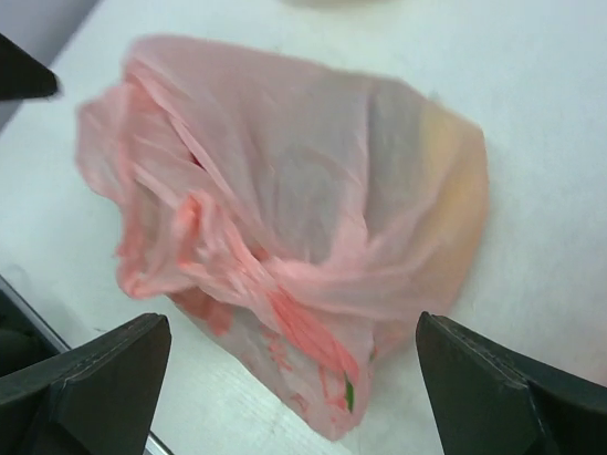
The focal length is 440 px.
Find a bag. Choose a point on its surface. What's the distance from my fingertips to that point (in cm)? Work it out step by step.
Where the fingertips would meet: pixel (284, 317), depth ~ 14.9 cm
Bag: pixel (306, 197), depth ~ 30.4 cm
Forward = object depth - fingertip depth = 30.4 - 14.9 = 15.5 cm
Right of the fingertips ~ 1.3 cm
Down from the fingertips ~ -6.3 cm
Distance = sqrt(forward**2 + right**2 + down**2) = sqrt(15.5**2 + 1.3**2 + (-6.3)**2) = 16.8 cm
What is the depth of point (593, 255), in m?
0.364
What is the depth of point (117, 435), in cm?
10.8
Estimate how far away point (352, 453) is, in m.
0.379
